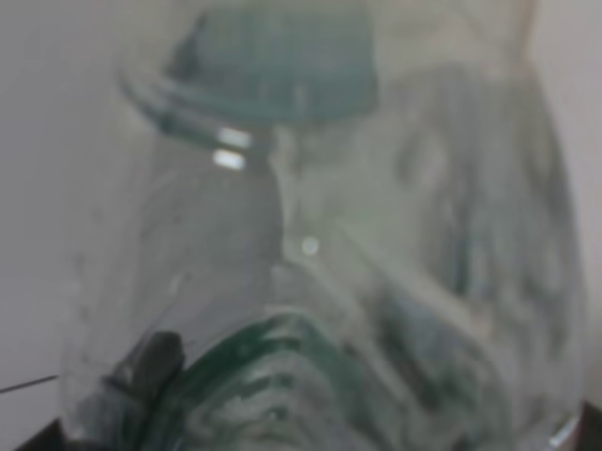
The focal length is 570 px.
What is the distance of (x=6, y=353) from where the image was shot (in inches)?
14.35

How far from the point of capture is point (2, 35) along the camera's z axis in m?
0.296

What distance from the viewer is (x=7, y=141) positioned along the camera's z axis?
31.6 cm
